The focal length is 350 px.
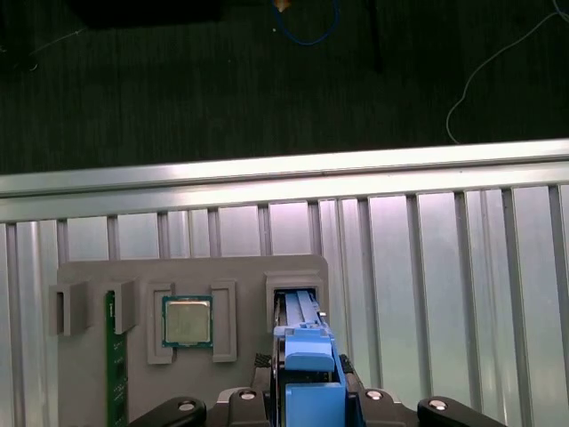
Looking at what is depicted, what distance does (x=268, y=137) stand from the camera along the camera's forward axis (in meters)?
1.089

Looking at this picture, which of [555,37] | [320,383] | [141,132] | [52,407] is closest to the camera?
[320,383]

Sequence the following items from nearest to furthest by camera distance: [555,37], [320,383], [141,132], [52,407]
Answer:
[320,383] → [52,407] → [141,132] → [555,37]

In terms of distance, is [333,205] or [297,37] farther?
[297,37]

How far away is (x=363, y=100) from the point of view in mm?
1111

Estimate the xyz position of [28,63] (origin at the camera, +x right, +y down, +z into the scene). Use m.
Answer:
(-0.797, -0.478, 1.080)

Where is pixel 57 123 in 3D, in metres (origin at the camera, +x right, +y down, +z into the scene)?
(-0.700, -0.290, 1.071)

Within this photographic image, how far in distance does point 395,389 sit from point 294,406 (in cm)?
19.8

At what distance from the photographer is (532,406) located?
28.2 cm

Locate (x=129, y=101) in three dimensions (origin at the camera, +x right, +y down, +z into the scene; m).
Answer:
(-0.479, -0.357, 1.079)

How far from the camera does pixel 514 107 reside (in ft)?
3.743

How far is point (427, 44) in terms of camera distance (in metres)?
1.138

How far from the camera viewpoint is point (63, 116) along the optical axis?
1.072 meters

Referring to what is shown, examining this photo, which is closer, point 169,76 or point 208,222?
point 208,222

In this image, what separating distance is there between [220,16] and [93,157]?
0.593 m

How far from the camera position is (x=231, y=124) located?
108.7 cm

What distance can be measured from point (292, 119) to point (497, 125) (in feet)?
2.200

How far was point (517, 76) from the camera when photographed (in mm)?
1150

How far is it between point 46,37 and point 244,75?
24.65 inches

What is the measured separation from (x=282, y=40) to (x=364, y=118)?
36.0 centimetres

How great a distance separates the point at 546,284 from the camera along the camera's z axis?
28.6 centimetres

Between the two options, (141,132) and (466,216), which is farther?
(141,132)

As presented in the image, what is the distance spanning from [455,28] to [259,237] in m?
1.229
